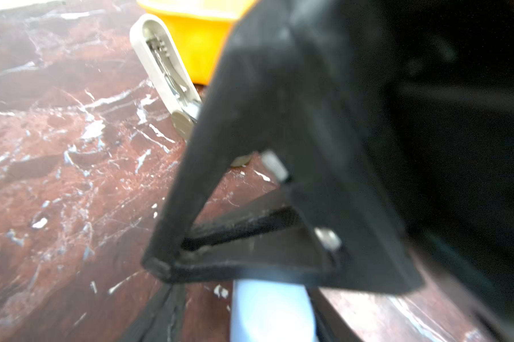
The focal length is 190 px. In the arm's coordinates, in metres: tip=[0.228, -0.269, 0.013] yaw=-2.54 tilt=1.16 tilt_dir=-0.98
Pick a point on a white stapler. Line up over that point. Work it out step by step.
White stapler: pixel (163, 63)
Going straight down, the gripper lands at: (237, 281)
Gap right in the picture ≈ -0.052 m
Gap up in the picture ≈ 0.118 m
Picture right, in the arm's axes = (cos(yaw), sin(yaw)) = (cos(-2.54), sin(-2.54)) = (-0.824, -0.566)
Picture up, in the arm's axes = (-sin(yaw), cos(yaw)) = (0.566, -0.824)
Move = gap right × picture right + gap up × picture up = -0.052 × (-0.824, -0.566) + 0.118 × (0.566, -0.824) = (0.110, -0.068) m
Goal = tip + move = (0.228, -0.269) + (0.110, -0.068) = (0.338, -0.337) m
Distance to move = √(0.110² + (-0.068)²) = 0.129 m
Already lined up (within 0.02 m)? 0.129 ≥ 0.02, so no
